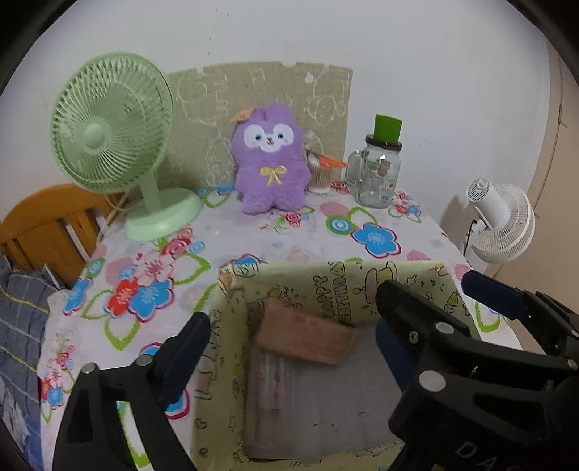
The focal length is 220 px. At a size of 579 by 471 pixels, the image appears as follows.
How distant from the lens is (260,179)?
14.03 inches

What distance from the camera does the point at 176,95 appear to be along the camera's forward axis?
32.2 cm

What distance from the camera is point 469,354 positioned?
46mm

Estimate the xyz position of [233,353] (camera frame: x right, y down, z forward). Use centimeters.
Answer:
(-4.2, 7.2, 14.4)

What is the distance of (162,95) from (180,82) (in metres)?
0.201

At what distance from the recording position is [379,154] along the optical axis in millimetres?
352

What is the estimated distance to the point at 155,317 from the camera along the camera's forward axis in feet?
0.735

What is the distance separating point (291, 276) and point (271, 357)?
78 millimetres

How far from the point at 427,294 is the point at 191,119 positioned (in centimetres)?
49.8

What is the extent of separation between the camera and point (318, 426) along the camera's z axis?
0.146 m

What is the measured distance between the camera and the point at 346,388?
172 mm

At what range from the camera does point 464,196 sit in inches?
24.01

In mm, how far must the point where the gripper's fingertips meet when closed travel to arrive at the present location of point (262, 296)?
53

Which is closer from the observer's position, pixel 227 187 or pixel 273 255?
pixel 273 255

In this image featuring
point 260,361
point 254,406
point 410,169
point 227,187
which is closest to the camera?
point 254,406

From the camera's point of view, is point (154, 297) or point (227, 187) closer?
point (154, 297)

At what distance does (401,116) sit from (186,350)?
0.595 metres

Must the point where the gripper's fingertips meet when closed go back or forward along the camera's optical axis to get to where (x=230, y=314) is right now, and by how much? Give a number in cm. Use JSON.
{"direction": "forward", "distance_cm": 2.3}

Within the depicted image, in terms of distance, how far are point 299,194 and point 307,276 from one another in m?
0.251

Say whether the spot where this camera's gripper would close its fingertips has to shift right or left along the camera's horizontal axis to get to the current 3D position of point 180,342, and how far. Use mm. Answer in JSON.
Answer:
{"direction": "left", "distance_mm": 48}

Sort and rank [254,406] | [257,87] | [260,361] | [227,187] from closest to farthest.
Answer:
[254,406]
[260,361]
[257,87]
[227,187]

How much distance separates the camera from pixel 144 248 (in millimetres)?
314

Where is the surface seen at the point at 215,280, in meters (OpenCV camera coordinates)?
(-0.099, 0.035, 0.274)

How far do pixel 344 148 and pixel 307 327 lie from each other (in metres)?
0.435

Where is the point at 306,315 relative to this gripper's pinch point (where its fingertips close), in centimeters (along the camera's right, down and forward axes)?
(1.3, 1.7, 5.2)

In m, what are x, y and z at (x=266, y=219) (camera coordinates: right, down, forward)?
(-0.044, -0.059, 0.381)
